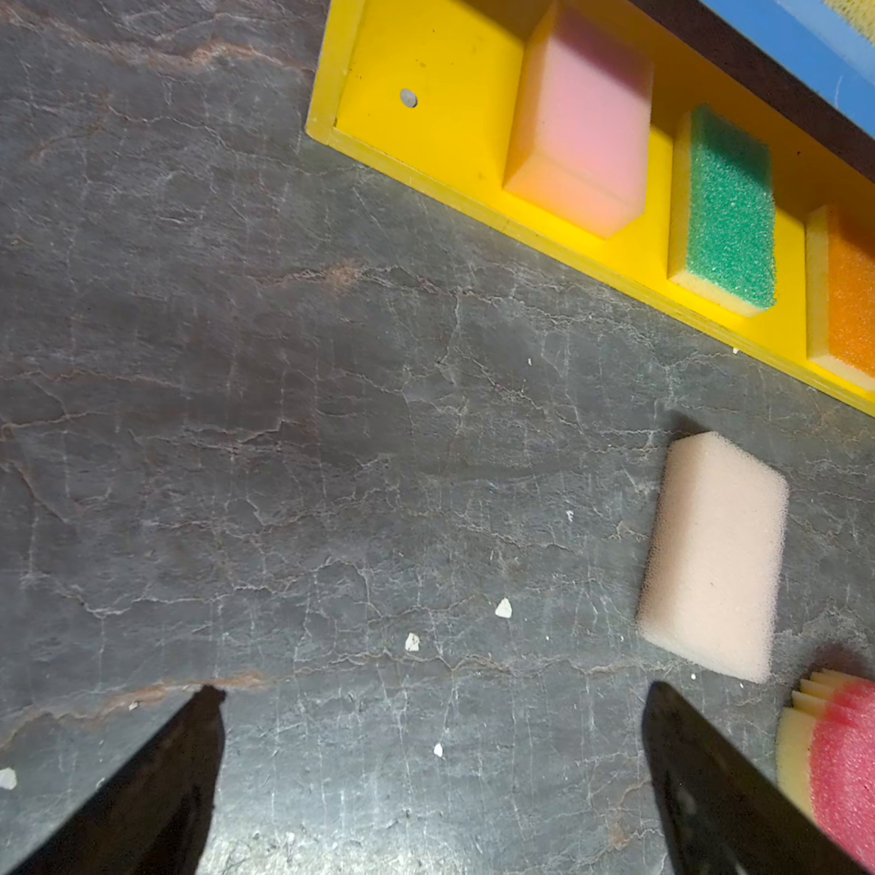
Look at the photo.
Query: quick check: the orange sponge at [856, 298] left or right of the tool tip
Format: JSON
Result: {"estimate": "right"}
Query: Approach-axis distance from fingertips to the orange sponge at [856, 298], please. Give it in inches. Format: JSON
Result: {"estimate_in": 11.5}
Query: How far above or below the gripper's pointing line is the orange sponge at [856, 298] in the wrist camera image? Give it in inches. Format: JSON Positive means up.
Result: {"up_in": 0.3}
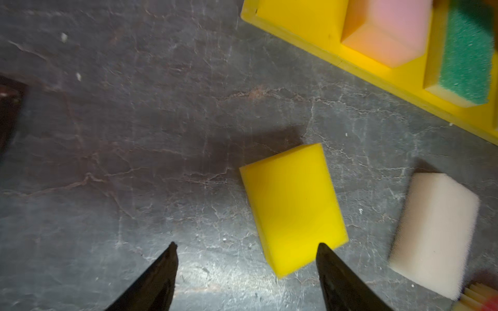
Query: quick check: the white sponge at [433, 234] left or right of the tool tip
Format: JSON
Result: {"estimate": "right"}
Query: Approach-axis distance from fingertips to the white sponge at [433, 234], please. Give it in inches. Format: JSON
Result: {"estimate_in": 2.6}
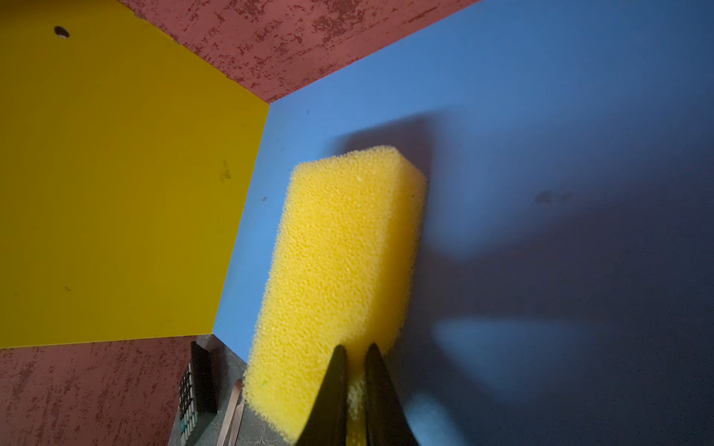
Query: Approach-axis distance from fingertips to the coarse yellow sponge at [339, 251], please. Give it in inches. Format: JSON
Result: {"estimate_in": 0.9}
